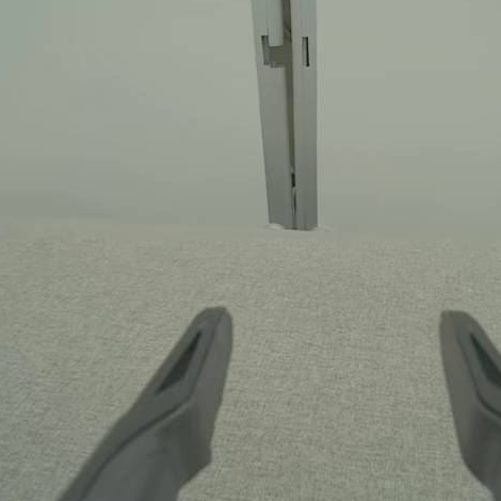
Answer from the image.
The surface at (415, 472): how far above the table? It's 0.0 cm up.
